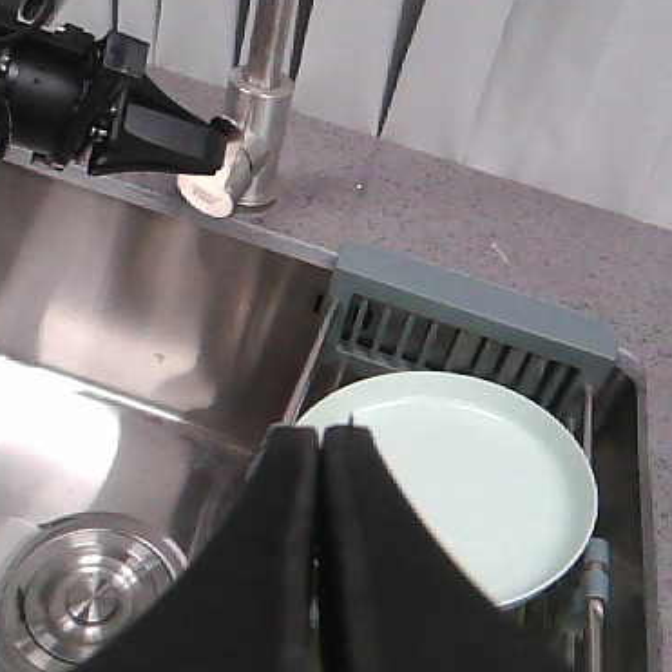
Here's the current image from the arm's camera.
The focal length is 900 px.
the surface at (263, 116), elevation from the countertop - 7.5 cm
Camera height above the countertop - 36.5 cm
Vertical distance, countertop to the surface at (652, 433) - 0.0 cm
